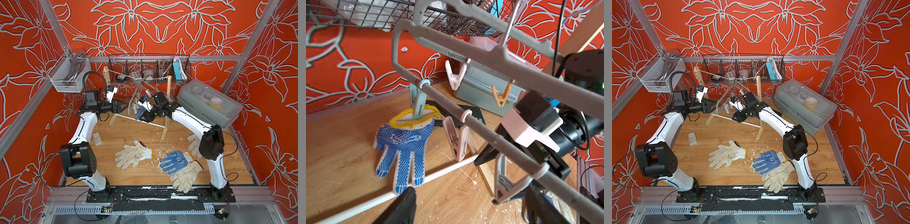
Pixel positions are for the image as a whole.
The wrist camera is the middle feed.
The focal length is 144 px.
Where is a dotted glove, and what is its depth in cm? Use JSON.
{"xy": [404, 142], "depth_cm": 28.4}
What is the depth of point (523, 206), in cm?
43.7
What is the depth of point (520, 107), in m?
0.144
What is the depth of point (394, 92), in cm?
49.7
